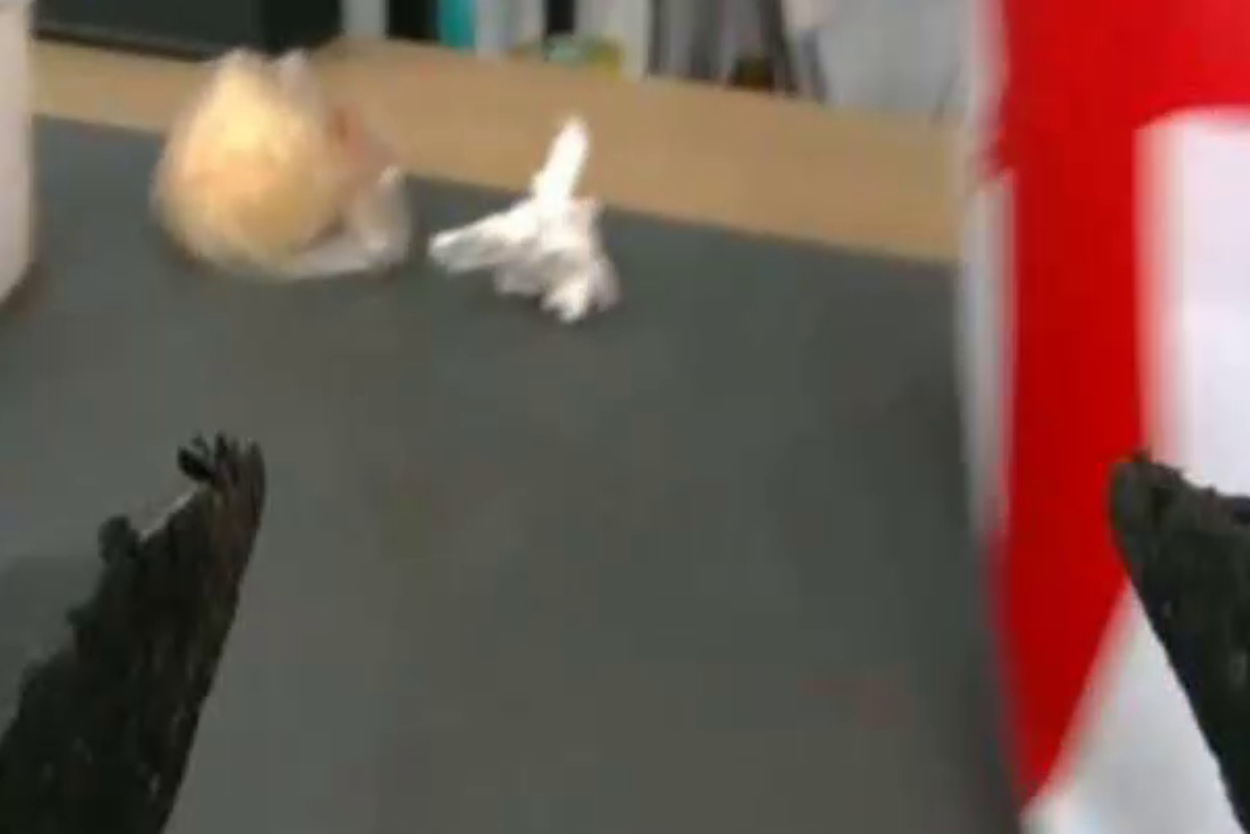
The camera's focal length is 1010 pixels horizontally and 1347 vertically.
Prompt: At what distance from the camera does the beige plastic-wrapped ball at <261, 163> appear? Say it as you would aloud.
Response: Forty-two centimetres.

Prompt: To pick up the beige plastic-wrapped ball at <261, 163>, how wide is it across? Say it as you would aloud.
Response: Eight centimetres.

